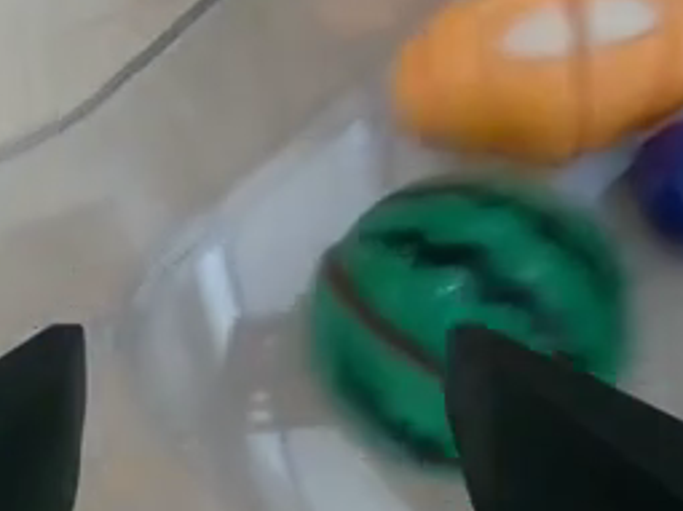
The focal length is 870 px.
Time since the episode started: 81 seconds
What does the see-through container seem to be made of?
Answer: It seems to be made of clear plastic.
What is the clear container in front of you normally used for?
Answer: Holding or storing things
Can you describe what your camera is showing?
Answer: A slightly blurry close-up shows a round green object with dark wavy stripes between two dark gripper fingers, with a clear container, an orange object and part of a dark blue one nearby.
Guess how far the round green striped ball at pixel x=470, y=298 is from the lens. No need to be exact. Write numbers in words.
Answer: Eighteen centimetres.
Checking: how far is pixel x=223, y=116 from my camera right now? No need to be exact. Write numbers in words.
Answer: Twenty-two centimetres.
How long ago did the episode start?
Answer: 81 seconds ago
